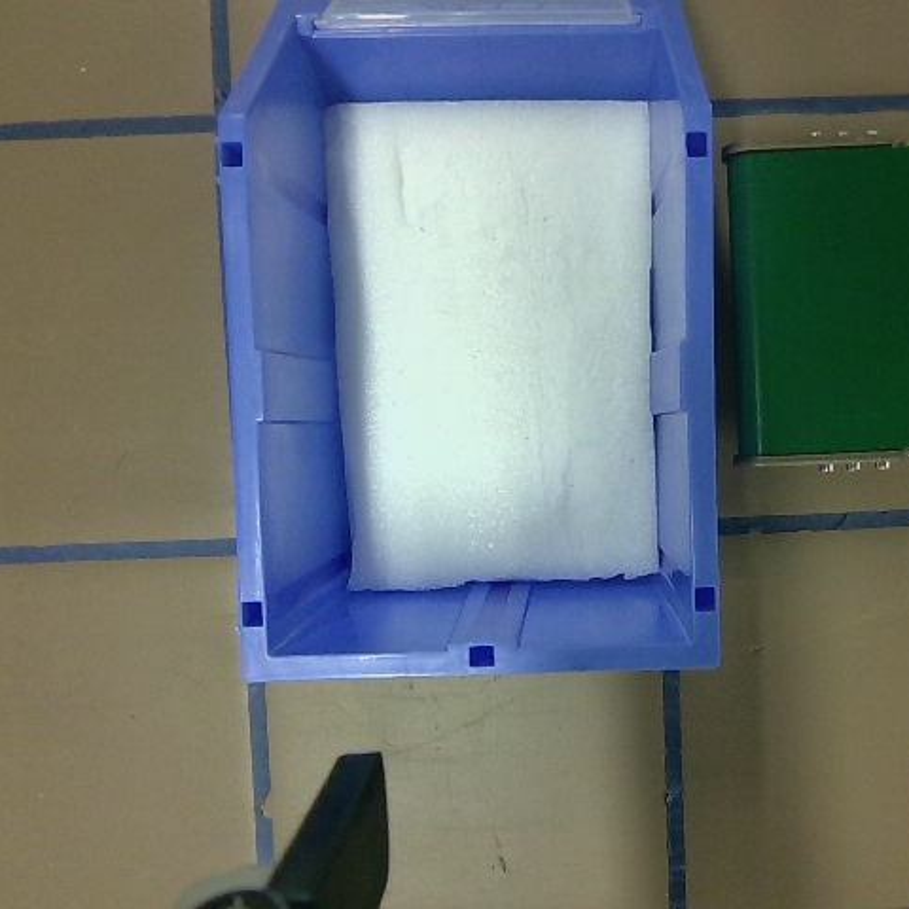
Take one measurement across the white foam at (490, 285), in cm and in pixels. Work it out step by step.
True size ≈ 25.4 cm
Edge pixels: (487, 103), (496, 578)
Size in pixels = √((496 - 487)² + (578 - 103)²) = 475 px
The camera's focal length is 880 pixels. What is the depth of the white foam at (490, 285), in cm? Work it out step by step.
Depth = focal length × true size / size in pixels = 880 × 25.4 / 475 = 47.1 cm
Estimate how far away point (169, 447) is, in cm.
50.2
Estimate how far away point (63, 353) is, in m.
0.497
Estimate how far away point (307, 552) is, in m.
0.422
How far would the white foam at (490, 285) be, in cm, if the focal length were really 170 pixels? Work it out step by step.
Depth = focal length × true size / size in pixels = 170 × 25.4 / 475 = 9.1 cm
